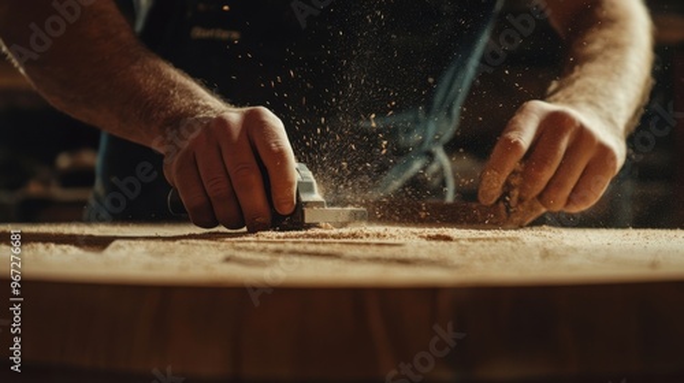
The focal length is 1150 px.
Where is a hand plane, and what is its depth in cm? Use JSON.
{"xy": [303, 208], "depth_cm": 83.4}
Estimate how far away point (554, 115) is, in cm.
92.8
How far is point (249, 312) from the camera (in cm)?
53.9
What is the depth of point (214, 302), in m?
0.540
